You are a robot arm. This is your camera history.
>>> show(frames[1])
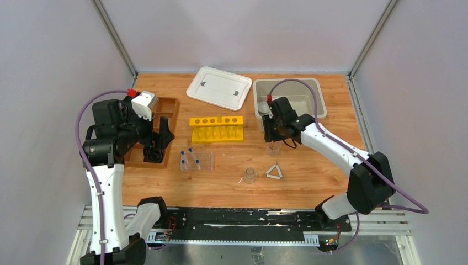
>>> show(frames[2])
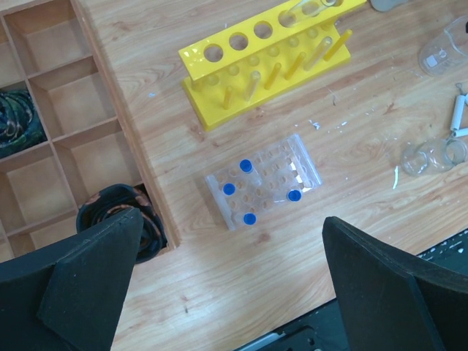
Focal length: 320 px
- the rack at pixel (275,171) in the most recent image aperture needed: 7.2 centimetres
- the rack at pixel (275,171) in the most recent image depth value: 42.3 centimetres
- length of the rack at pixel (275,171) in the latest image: 13.4 centimetres
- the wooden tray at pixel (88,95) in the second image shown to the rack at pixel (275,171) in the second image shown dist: 27.0 centimetres
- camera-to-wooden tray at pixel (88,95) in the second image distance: 42.0 centimetres
